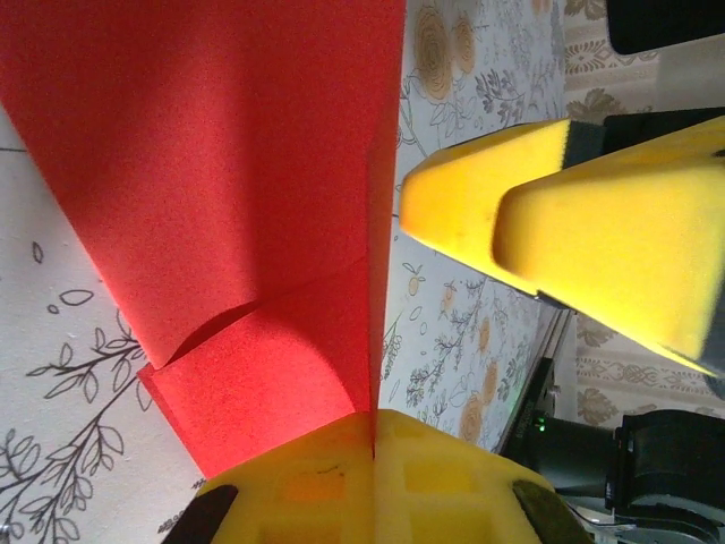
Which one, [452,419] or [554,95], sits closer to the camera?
[452,419]

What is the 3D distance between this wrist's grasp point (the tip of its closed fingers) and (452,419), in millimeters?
156

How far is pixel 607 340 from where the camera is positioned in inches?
23.71

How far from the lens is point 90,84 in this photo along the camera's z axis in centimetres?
7.5

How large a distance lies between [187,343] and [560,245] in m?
0.08

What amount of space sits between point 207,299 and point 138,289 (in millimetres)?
15

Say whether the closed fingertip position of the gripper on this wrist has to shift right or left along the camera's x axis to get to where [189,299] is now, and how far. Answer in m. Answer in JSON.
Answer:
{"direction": "left", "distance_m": 0.039}

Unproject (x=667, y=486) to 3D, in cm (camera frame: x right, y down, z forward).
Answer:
(19.4, 13.7, 28.0)

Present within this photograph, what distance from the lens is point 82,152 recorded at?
7.5 cm

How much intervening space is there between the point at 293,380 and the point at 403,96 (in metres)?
0.12

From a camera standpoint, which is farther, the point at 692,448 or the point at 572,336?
the point at 572,336

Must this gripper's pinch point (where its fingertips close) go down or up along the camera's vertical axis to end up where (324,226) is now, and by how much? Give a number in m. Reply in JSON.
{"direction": "up", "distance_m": 0.046}

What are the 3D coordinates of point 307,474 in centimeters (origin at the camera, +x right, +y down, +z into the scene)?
(-0.9, 3.1, 6.8)

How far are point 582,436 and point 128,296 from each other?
34.7 centimetres

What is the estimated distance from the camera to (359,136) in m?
0.11

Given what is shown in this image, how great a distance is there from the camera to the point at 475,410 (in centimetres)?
26.8

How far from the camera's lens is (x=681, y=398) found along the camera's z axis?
0.57 m

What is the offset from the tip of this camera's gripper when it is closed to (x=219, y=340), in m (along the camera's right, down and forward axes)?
(-0.035, -0.019, 0.007)

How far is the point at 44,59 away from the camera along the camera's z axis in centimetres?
7.0

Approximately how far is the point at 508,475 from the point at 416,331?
0.420ft

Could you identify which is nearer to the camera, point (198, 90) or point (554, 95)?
point (198, 90)

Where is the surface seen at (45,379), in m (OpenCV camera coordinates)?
(-0.054, 0.018, 0.074)

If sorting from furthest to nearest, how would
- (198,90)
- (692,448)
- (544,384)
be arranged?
(544,384) > (692,448) > (198,90)

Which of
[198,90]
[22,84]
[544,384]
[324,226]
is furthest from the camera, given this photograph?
[544,384]

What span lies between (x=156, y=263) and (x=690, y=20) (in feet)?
0.51

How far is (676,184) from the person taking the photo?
0.229ft

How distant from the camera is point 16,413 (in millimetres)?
71
